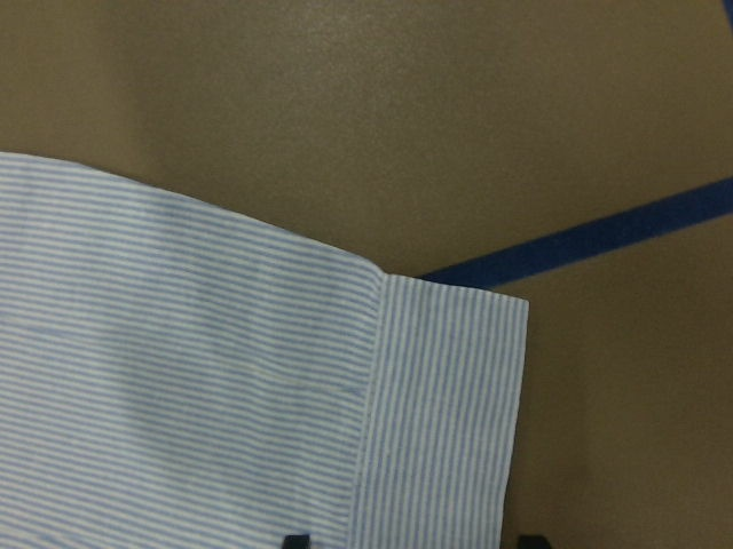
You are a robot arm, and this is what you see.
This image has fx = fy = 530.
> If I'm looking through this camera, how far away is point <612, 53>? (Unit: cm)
15.7cm.
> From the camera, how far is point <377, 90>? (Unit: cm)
16.3cm.
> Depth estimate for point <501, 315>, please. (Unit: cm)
15.6cm.
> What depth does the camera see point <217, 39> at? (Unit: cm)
16.7cm.
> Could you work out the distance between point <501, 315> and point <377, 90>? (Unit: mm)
78mm.
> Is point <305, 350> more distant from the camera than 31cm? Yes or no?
No.
